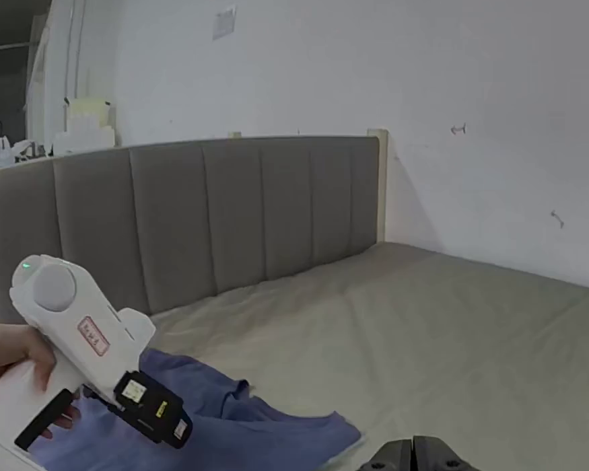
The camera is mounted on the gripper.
| excess range of pixel (125,103) relative to pixel (334,450) | 281.5cm. |
| pixel (120,443) camera depth | 41.7cm. |
| distance between pixel (125,103) and pixel (334,161) | 287.8cm. |
| pixel (306,189) camera depth | 103.2cm. |
| estimated depth of pixel (334,161) | 108.7cm. |
| pixel (534,116) depth | 85.6cm. |
| distance from camera to pixel (559,186) | 83.3cm. |
| dist pixel (534,116) to pixel (559,186) | 20.6cm. |
